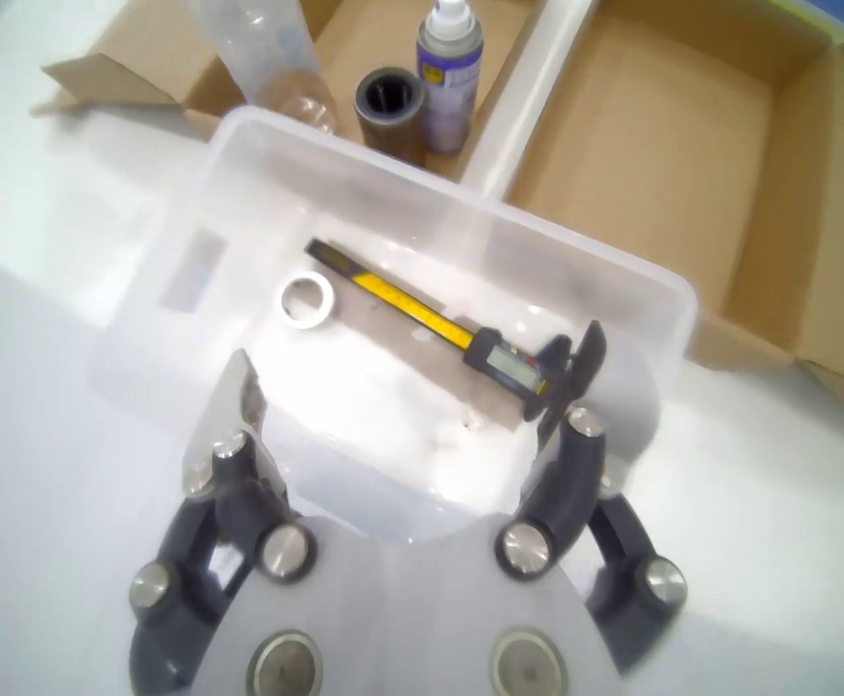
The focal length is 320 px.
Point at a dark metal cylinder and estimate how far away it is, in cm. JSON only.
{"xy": [391, 95], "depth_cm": 22.8}
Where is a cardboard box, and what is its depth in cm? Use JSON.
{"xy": [687, 141], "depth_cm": 27.3}
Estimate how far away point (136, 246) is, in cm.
29.5
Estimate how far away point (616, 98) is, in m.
0.284
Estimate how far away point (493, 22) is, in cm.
30.1
